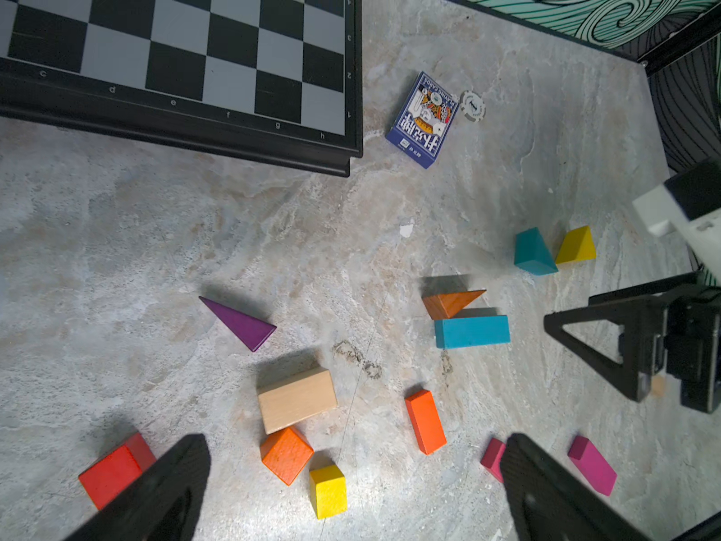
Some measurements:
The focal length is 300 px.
Between the beige block at x=298, y=397 and the teal wedge at x=533, y=253, the one that comes first in depth is the beige block.
The depth of the yellow wedge at x=576, y=245 is 40.0 cm.
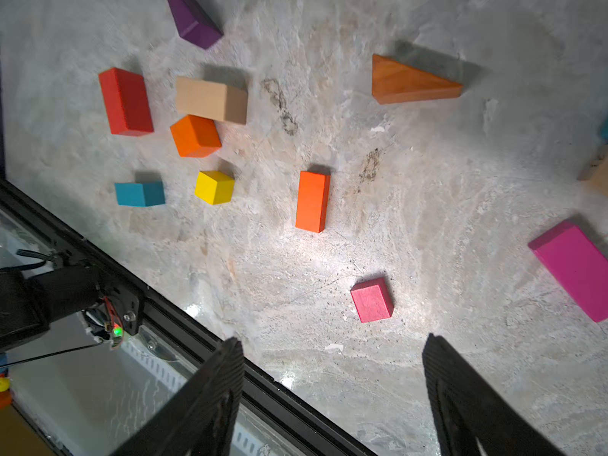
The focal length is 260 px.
The depth of the orange wedge at x=408, y=81 is 17.2 cm.
